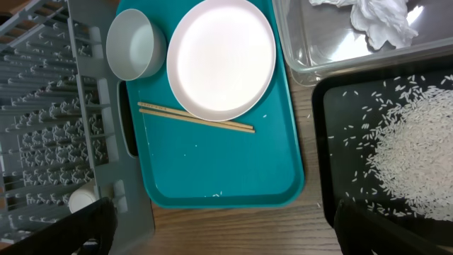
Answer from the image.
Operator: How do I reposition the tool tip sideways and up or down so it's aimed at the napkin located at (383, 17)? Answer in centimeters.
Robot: right: 15.8 / up: 7.6
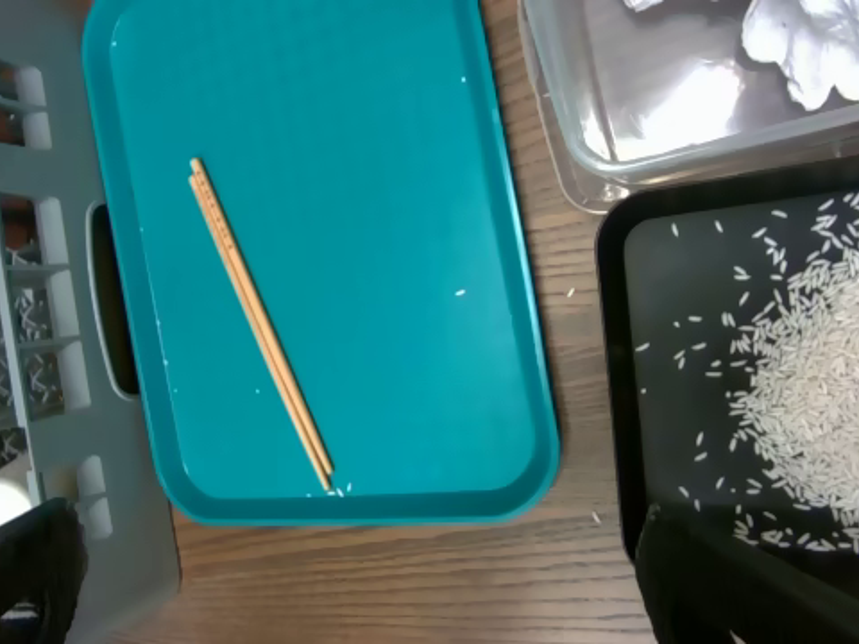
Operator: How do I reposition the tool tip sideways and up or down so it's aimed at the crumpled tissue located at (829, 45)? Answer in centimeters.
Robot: right: 19.8 / up: 7.6
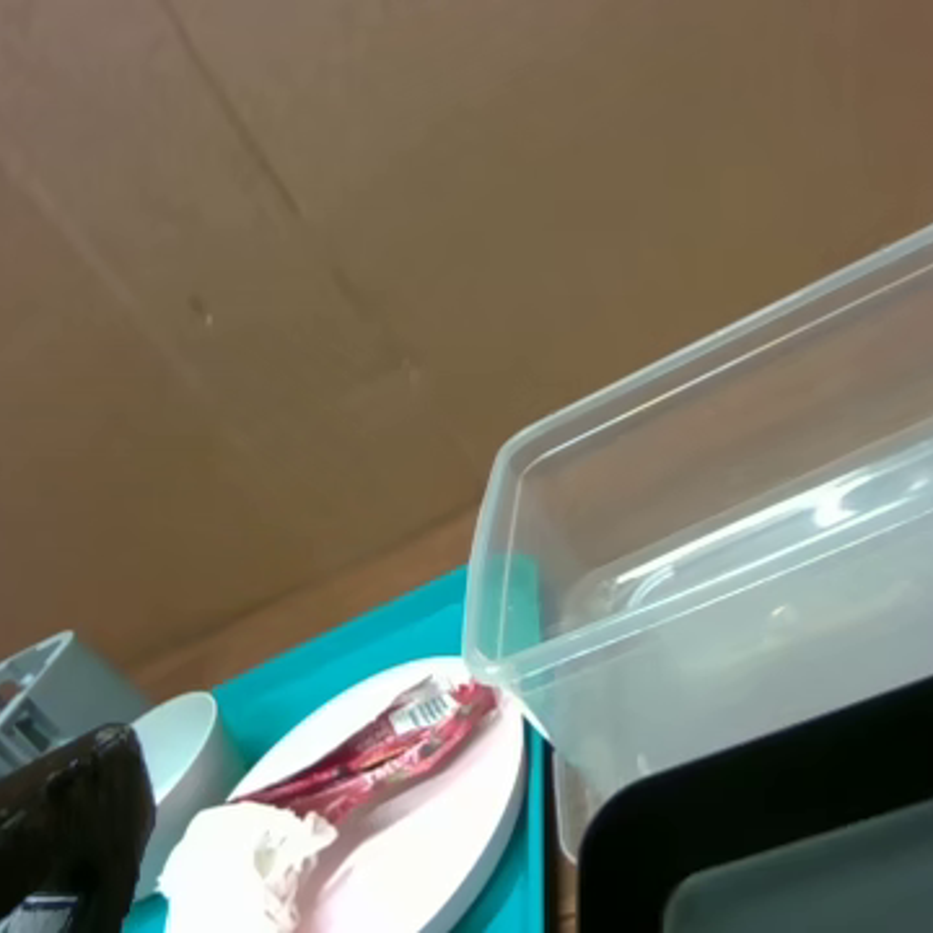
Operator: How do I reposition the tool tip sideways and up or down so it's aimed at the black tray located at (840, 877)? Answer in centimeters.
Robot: right: 8.9 / down: 15.1
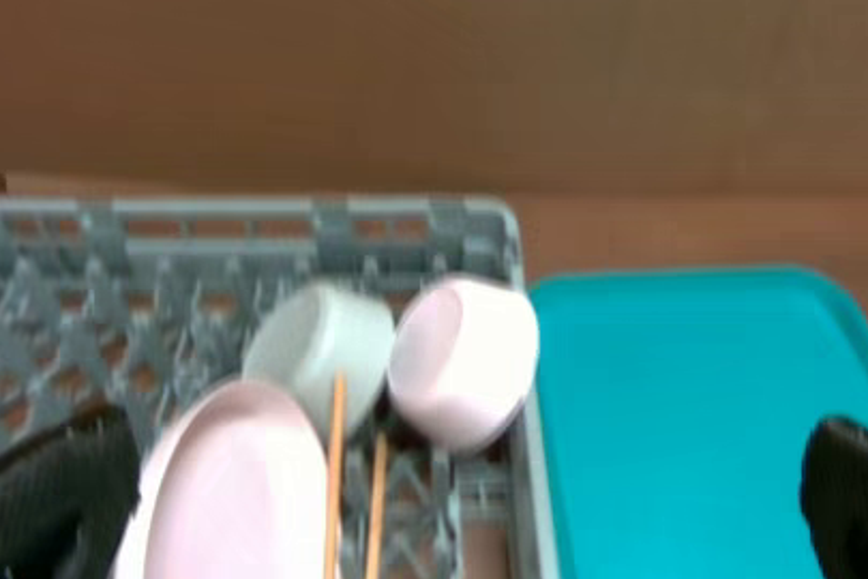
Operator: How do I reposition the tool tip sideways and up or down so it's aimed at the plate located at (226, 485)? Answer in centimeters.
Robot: left: 12.7 / down: 21.8
